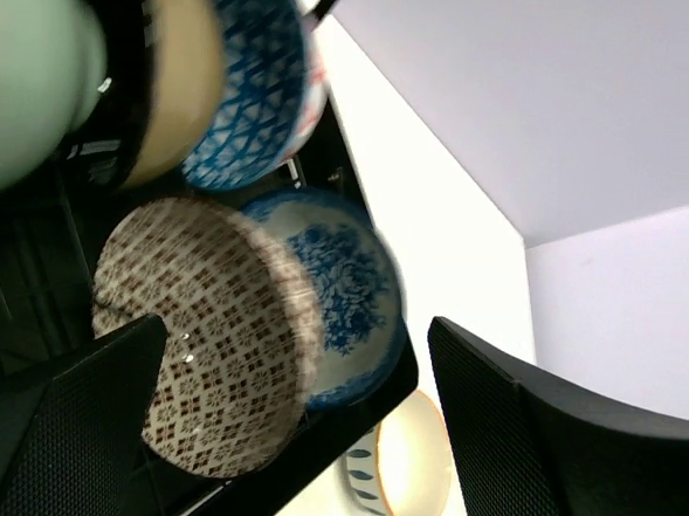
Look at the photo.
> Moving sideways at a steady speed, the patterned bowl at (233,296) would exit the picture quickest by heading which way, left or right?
left
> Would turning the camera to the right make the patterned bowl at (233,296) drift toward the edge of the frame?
yes
